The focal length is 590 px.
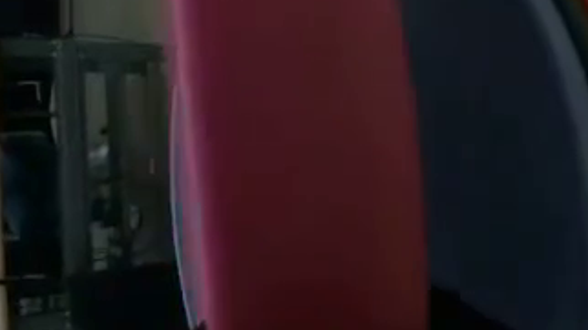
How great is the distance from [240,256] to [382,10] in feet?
0.101

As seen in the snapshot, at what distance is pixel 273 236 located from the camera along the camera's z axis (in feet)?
0.202

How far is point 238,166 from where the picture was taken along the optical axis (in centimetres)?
6.2

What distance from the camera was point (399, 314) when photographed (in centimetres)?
6.2

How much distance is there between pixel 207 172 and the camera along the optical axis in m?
0.061

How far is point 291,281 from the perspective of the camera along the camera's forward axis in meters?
0.061

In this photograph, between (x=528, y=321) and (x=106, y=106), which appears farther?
(x=106, y=106)

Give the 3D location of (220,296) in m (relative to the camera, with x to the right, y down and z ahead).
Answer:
(-0.008, 0.014, 0.060)

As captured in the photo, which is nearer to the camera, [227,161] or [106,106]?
[227,161]

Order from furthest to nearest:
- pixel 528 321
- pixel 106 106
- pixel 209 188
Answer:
pixel 106 106, pixel 528 321, pixel 209 188

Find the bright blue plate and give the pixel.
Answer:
(504, 126)

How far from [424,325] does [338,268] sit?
0.011 metres

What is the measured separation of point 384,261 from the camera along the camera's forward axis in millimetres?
62

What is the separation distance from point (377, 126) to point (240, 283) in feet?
0.072

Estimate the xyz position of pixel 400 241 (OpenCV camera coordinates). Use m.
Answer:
(0.011, 0.008, 0.063)

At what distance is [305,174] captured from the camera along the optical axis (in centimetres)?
6.2

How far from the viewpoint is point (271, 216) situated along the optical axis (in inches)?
2.43
